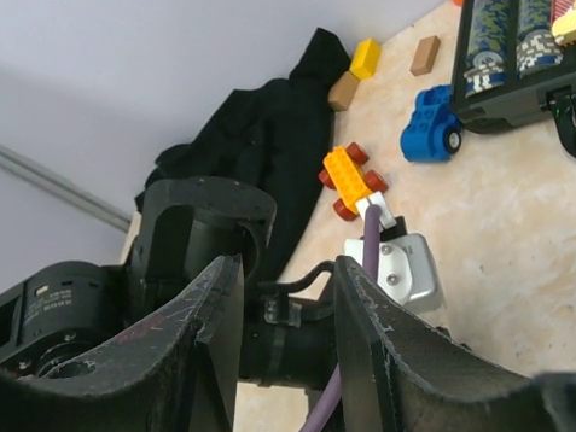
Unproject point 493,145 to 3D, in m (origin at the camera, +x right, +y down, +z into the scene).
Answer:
(0.202, -0.070, 0.506)

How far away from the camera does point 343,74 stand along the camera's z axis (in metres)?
0.730

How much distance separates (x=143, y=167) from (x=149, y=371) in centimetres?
97.4

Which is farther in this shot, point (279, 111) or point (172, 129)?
point (172, 129)

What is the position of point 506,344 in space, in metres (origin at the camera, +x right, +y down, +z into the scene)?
(0.170, 0.100, 0.406)

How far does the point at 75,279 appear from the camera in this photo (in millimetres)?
297

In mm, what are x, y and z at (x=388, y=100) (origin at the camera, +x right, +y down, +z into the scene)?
(129, -148, 662)

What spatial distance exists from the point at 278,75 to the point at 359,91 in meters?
0.146

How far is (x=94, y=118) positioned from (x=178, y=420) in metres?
0.914

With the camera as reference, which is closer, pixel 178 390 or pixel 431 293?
pixel 178 390

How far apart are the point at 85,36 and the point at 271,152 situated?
1.075ft

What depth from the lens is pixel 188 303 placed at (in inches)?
4.13

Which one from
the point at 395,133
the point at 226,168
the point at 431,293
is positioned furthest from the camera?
the point at 226,168

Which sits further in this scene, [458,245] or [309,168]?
[309,168]

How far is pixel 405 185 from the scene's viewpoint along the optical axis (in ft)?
1.863

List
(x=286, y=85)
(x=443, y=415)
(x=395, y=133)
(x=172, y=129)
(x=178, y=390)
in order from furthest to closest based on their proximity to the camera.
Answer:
(x=172, y=129) > (x=286, y=85) > (x=395, y=133) > (x=178, y=390) > (x=443, y=415)

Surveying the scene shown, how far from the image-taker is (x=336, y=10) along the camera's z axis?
0.704 meters

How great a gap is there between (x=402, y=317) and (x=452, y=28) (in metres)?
0.628

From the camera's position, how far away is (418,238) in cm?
28.1

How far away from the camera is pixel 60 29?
0.760 meters

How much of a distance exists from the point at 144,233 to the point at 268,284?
0.277ft

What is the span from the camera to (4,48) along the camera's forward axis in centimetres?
79.4

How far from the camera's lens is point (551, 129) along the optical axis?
466 millimetres
